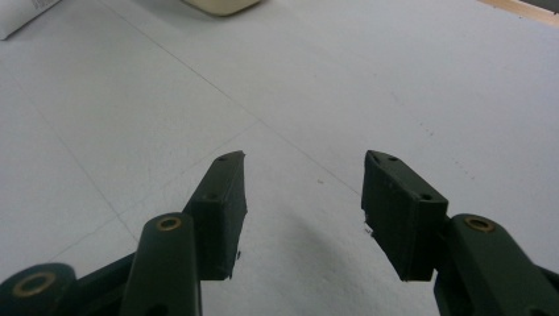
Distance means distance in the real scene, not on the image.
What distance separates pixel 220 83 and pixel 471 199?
0.549 ft

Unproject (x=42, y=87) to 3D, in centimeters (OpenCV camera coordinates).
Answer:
(-15.4, -4.6, 18.5)

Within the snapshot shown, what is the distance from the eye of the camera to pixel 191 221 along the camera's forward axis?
0.070 meters

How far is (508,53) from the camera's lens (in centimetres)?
24.6

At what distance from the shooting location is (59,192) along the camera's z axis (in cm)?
14.1

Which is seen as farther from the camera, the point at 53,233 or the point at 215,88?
the point at 215,88

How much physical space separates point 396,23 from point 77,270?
30.0 centimetres

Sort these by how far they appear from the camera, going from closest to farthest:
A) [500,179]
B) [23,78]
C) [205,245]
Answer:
[205,245], [500,179], [23,78]

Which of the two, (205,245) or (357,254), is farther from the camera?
(357,254)

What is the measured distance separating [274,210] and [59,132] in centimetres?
13.2

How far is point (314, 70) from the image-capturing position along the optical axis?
8.42 inches

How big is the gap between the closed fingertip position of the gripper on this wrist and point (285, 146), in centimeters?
5.7

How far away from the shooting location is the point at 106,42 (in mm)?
219

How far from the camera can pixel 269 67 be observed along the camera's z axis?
212 mm

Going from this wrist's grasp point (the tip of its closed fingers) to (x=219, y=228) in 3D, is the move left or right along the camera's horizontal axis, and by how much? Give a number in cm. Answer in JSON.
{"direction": "left", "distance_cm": 2.4}

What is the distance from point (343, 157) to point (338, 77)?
75mm

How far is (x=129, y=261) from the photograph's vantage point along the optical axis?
0.067 meters

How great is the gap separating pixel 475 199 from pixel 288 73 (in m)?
0.142

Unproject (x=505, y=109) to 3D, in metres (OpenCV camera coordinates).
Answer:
(0.159, -0.034, 0.200)

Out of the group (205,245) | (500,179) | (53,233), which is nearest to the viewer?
(205,245)

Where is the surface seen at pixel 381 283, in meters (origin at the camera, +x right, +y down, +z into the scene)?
(0.045, 0.055, 0.124)

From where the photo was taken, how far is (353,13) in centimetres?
27.2

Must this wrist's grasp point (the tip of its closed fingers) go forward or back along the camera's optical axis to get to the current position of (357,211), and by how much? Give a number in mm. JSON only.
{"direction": "forward", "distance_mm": 33}

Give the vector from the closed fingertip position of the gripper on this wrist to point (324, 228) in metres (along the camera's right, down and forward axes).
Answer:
(0.013, 0.028, 0.026)

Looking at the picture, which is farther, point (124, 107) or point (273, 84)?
point (273, 84)

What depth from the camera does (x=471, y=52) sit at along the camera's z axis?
0.244 metres

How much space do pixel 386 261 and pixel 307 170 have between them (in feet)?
0.195
